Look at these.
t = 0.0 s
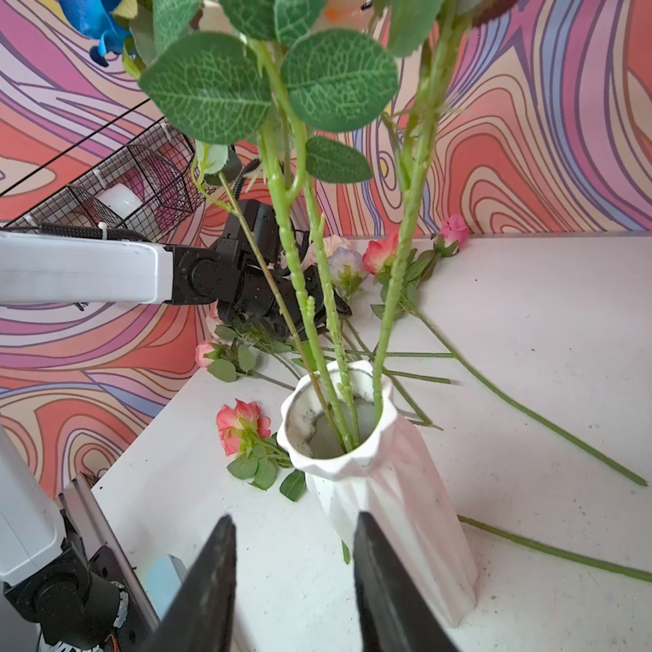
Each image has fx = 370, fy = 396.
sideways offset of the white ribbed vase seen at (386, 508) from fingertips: right 5.6 cm
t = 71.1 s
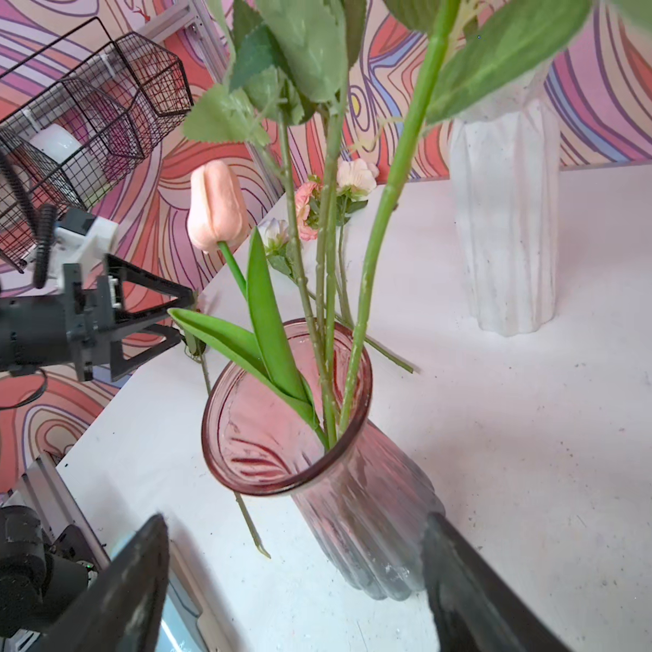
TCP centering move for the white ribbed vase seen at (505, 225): right 18.3 cm, then up 2.1 cm
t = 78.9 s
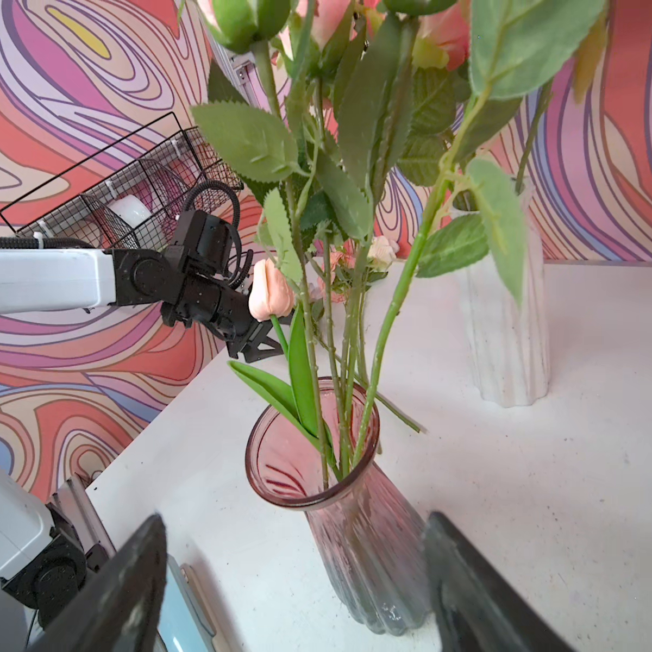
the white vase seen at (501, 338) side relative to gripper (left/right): right
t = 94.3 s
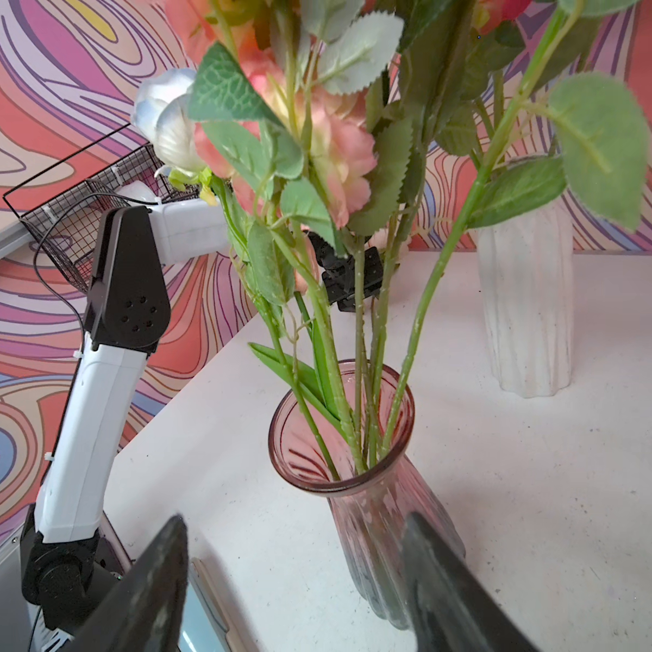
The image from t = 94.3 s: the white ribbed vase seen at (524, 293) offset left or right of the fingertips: right 22.9 cm
